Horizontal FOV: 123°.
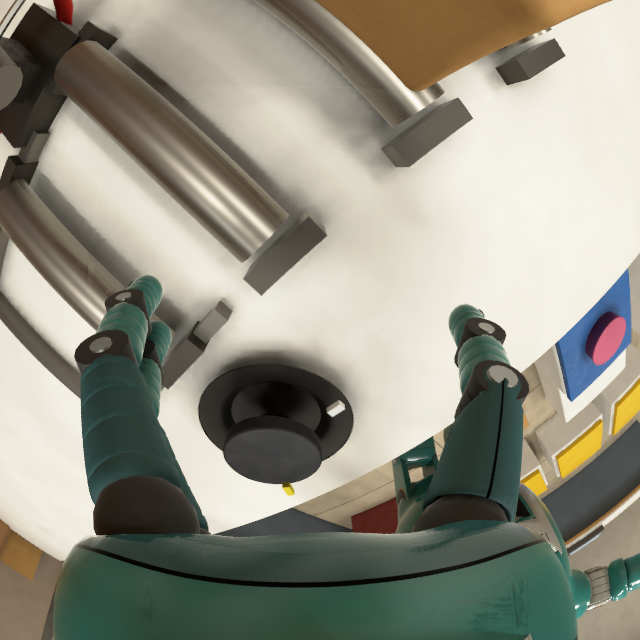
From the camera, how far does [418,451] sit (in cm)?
70.3

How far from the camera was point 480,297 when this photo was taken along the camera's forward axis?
28.1 cm

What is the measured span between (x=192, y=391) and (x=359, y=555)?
1.105ft

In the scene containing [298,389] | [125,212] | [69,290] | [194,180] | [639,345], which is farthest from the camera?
[639,345]

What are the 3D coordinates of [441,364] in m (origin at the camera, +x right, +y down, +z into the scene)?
(0.139, 0.051, 0.319)

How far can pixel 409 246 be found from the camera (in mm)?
253

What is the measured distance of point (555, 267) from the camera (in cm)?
26.6

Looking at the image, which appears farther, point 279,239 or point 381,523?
point 381,523

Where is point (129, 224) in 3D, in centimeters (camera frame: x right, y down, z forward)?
(-17.7, -8.9, 22.8)

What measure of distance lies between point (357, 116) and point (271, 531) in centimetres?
230.2

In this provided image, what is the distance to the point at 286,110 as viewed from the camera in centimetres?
19.4

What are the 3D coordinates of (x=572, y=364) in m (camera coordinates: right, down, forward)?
(1.019, 0.180, 0.889)

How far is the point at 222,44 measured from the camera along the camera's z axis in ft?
0.523

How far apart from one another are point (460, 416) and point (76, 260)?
11.43 inches

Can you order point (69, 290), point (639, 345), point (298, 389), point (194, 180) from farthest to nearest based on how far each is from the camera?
1. point (639, 345)
2. point (298, 389)
3. point (69, 290)
4. point (194, 180)

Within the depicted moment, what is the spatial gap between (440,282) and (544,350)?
0.688 feet

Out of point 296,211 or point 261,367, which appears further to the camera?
point 261,367

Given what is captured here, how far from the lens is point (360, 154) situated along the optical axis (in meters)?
0.214

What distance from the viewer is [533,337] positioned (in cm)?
31.1

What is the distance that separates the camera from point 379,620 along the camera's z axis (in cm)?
1.8

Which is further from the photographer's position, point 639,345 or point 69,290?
point 639,345

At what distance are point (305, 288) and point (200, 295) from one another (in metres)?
0.100

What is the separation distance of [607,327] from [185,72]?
1.341 meters
